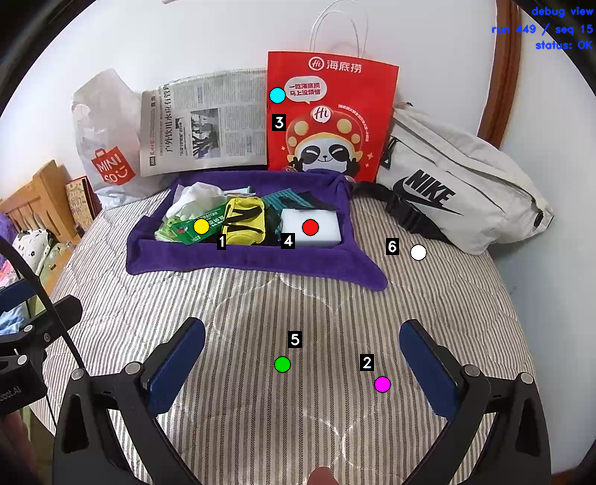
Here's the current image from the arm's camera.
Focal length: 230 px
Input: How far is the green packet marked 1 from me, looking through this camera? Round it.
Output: 33 cm
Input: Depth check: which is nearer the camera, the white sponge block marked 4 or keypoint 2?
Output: keypoint 2
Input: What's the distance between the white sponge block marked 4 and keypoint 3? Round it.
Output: 25 cm
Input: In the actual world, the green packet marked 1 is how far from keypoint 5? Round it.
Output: 23 cm
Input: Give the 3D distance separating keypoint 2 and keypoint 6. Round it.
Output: 23 cm
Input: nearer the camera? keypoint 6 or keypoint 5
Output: keypoint 5
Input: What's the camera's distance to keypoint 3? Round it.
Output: 34 cm
